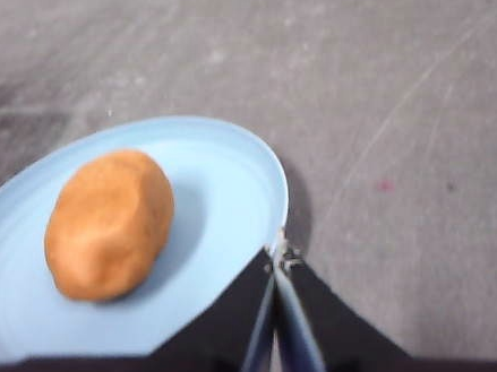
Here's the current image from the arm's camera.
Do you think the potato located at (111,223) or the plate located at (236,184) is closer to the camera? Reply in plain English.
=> The nearer one is the potato.
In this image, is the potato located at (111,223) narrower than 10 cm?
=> yep
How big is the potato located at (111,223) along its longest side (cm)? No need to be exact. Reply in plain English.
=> 9 cm, roughly.
